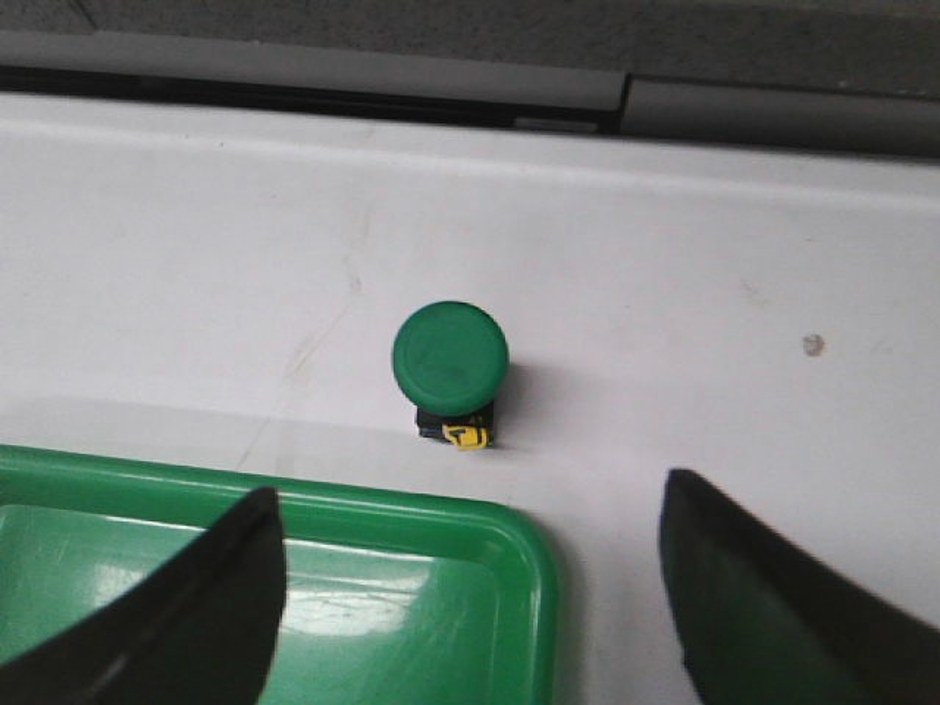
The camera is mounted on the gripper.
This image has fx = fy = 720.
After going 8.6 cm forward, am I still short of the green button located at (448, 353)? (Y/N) Y
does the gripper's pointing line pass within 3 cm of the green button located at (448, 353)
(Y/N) Y
